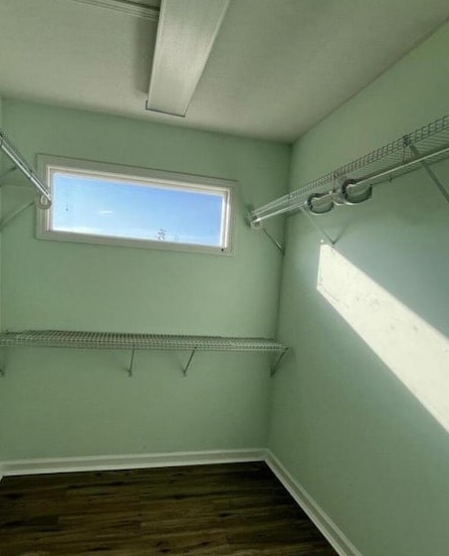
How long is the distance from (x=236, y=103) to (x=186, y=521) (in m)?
2.53

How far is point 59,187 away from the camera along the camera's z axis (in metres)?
2.09

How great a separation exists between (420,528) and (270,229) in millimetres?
1880

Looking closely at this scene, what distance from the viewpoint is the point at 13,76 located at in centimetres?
171

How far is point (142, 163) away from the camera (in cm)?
218

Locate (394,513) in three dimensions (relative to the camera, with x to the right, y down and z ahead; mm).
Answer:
(751, 1052, 1407)

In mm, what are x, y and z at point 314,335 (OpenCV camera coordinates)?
(577, 375, 2044)

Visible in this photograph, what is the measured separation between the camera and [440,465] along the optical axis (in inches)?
49.3

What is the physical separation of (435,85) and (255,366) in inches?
77.3

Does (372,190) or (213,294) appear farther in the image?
(213,294)

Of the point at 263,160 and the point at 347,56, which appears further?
the point at 263,160

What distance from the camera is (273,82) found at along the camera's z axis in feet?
5.65

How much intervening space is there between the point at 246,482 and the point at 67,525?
1189 mm

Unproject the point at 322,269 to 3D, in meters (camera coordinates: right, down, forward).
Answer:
(0.62, -0.05, 2.02)

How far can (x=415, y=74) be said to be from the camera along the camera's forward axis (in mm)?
1461

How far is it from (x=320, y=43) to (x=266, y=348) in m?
1.77

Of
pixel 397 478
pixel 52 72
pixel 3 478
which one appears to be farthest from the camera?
pixel 3 478

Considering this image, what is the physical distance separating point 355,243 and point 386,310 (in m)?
0.41

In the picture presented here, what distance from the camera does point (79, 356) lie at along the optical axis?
2113 mm

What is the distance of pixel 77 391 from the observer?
2128 millimetres

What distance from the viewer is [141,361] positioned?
2.23 metres

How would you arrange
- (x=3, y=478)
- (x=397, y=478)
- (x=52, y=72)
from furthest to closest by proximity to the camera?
(x=3, y=478) > (x=52, y=72) > (x=397, y=478)
